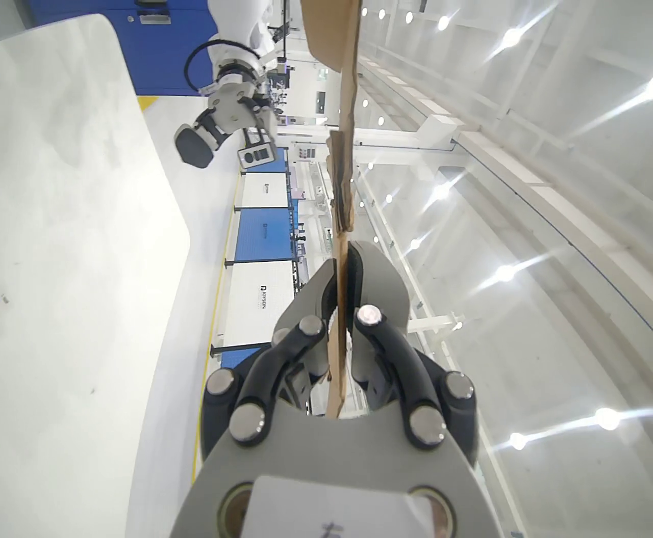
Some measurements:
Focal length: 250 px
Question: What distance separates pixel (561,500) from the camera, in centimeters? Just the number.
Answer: 251.8

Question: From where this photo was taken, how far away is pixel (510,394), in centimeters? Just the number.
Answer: 320.8

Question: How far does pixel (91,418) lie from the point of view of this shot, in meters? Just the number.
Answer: 0.343

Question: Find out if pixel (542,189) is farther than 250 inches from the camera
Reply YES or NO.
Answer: NO

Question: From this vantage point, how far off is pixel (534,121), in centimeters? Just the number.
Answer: 299.1

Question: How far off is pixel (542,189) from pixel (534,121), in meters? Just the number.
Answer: 0.961

